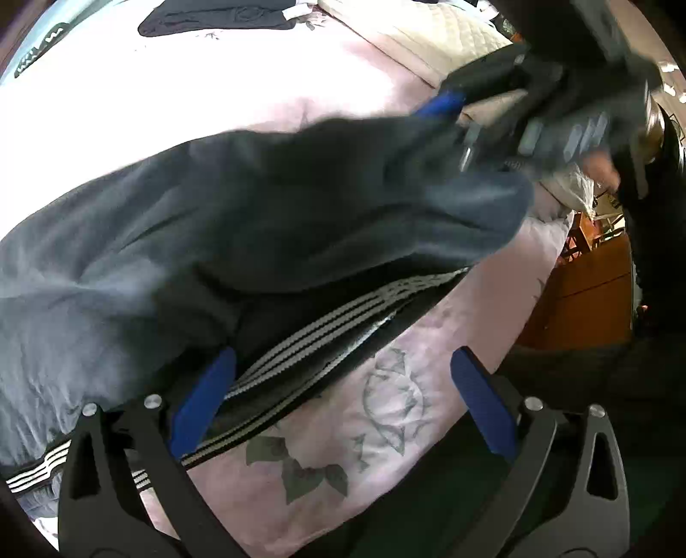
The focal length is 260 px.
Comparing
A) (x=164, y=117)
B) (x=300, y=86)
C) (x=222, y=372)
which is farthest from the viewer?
(x=300, y=86)

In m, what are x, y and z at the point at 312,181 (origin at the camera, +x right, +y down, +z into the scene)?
(-0.016, -0.048, 0.133)

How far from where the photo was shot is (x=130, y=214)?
10.8cm

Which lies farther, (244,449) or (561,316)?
(561,316)

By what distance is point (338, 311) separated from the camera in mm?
124

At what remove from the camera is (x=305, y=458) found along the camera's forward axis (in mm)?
107

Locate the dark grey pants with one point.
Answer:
(180,240)

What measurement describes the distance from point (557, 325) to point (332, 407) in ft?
5.034

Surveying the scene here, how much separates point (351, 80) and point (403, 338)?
265mm

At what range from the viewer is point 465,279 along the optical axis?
16.4 centimetres

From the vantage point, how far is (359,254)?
12.8cm

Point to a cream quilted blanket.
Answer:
[433,38]

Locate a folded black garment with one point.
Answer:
(218, 19)

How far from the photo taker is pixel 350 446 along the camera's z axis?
11.3 centimetres

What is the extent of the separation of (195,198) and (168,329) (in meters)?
0.068

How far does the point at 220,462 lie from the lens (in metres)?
0.098

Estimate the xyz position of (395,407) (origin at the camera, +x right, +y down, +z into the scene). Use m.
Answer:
(0.028, 0.071, 0.124)

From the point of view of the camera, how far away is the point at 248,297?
0.385 ft

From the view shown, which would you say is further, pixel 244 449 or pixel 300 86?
pixel 300 86

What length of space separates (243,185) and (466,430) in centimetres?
18.4
